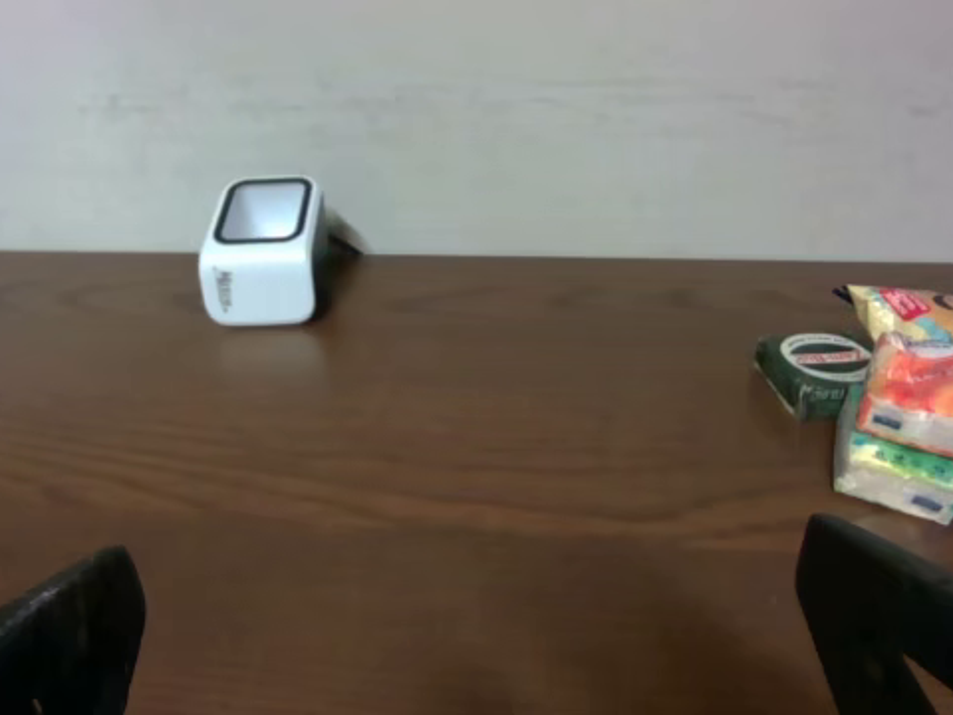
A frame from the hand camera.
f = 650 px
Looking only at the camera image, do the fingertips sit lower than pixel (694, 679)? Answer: No.
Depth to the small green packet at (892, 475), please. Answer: About 0.315 meters.
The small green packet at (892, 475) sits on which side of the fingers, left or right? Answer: Pretty sure it's right.
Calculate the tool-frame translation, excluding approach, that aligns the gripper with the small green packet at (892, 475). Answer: Move 0.215 meters to the right and 0.114 meters down.
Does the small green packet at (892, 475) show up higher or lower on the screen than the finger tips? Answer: The small green packet at (892, 475) is higher in the photo.
